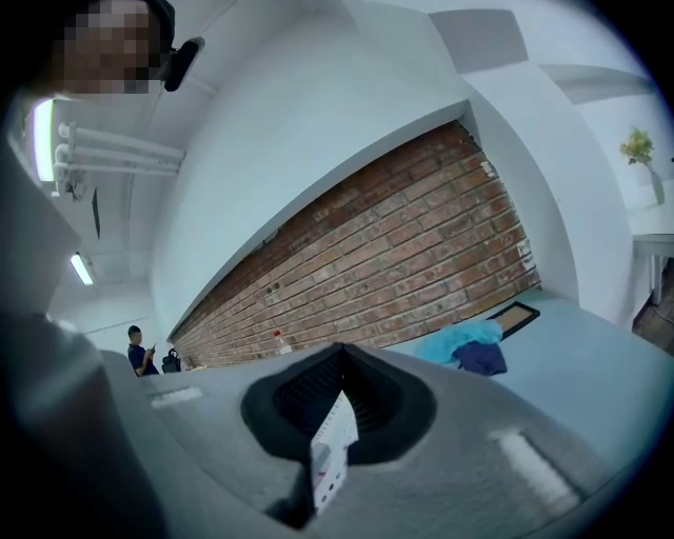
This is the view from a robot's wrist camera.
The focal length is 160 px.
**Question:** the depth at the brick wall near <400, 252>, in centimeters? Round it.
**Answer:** 55 centimeters

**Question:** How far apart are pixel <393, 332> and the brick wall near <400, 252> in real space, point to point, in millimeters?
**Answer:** 314 millimeters

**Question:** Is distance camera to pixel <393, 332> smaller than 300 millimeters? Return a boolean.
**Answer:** false

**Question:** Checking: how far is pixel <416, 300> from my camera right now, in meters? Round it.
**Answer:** 0.54 meters

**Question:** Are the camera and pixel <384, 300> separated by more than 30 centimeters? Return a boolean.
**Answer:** true

